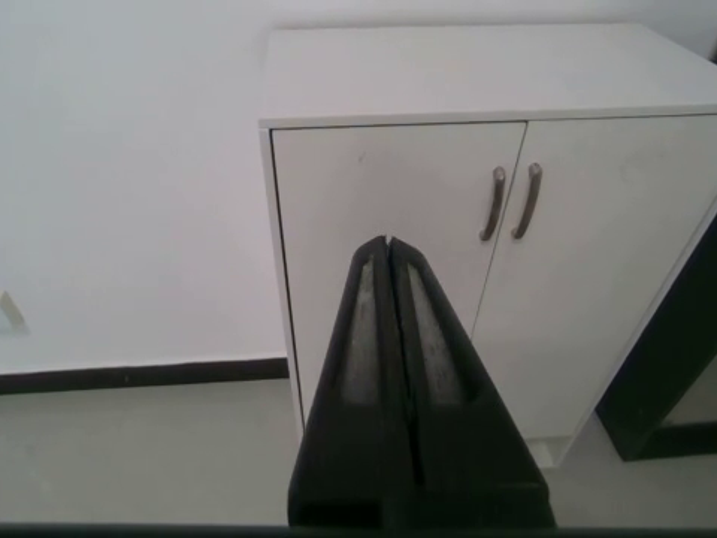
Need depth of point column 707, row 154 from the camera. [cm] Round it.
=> 50
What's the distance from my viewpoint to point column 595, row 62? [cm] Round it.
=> 54
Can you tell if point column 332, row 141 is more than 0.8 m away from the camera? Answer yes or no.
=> no
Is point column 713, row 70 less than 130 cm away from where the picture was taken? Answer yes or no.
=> yes
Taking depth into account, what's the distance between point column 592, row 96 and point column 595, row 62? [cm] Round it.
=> 10
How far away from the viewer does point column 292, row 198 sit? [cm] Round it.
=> 47
